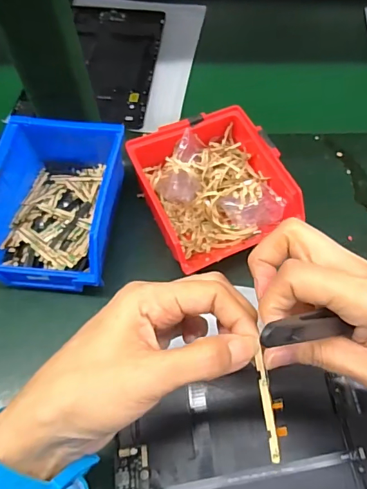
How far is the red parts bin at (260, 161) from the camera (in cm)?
38.8
